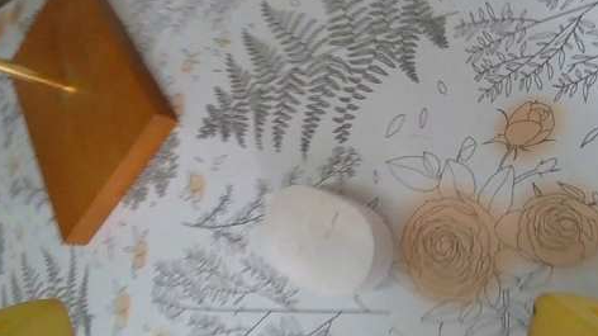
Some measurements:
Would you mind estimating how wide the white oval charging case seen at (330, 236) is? around 0.042 m
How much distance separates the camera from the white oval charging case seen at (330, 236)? around 0.203 m
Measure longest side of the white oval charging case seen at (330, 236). around 0.060 m
